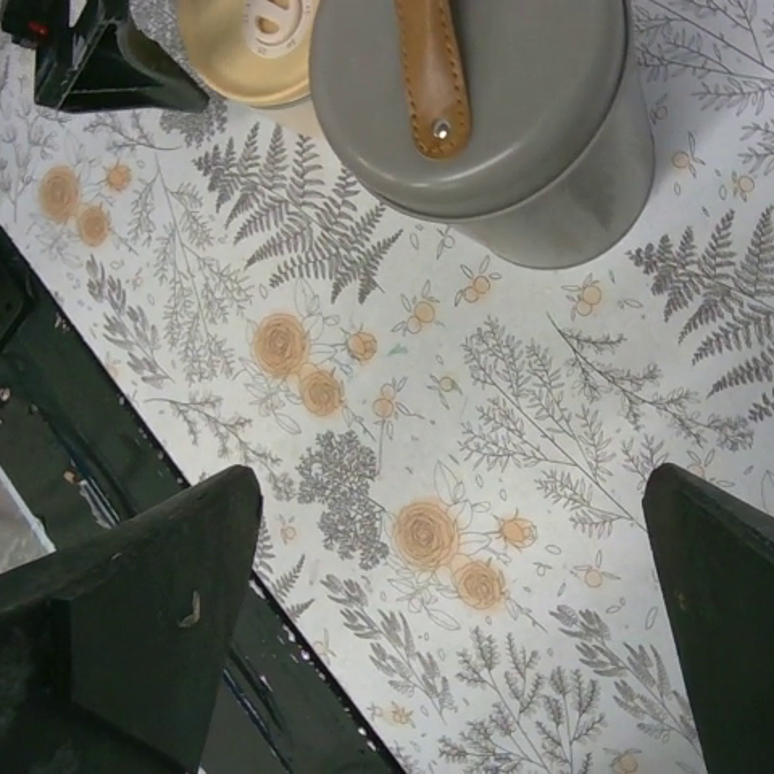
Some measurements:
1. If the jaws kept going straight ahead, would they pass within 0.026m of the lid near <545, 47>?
no
